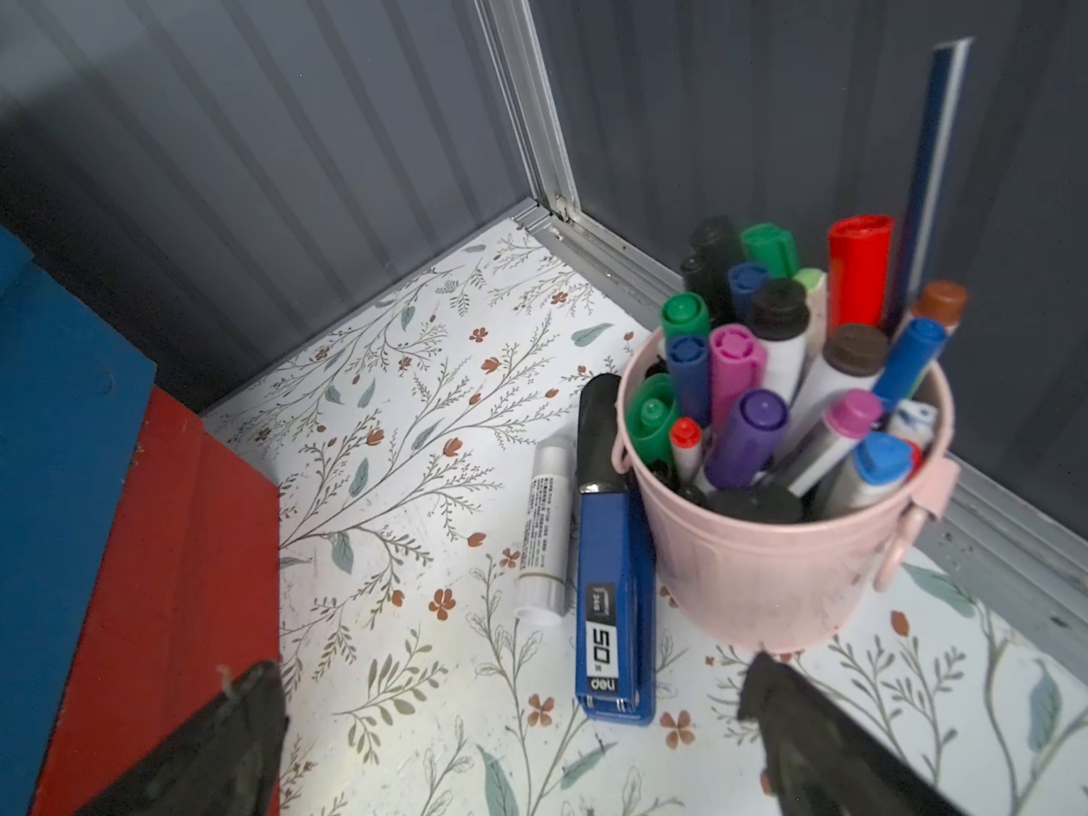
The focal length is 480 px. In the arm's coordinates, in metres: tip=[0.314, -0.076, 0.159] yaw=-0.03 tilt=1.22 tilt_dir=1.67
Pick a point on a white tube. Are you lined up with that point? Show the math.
White tube: pixel (540, 583)
Going straight down, the gripper lands at: (642, 790)
Gap right in the image ≈ -0.036 m
Gap up in the image ≈ 0.078 m
Image right, in the arm's axes = (cos(yaw), sin(yaw)) = (cos(-0.03), sin(-0.03)) = (1.000, -0.030)
Image up, in the arm's axes = (-sin(yaw), cos(yaw)) = (0.030, 1.000)
Move = gap right * image right + gap up * image up = -0.036 * (1.000, -0.030) + 0.078 * (0.030, 1.000) = (-0.034, 0.079) m
New position = tip + move = (0.314, -0.076) + (-0.034, 0.079) = (0.280, 0.003) m
Distance to move = sqrt((-0.034)^2 + 0.079^2) = 0.086 m
Lined up (within 0.02 m)? 0.086 >= 0.02, so no
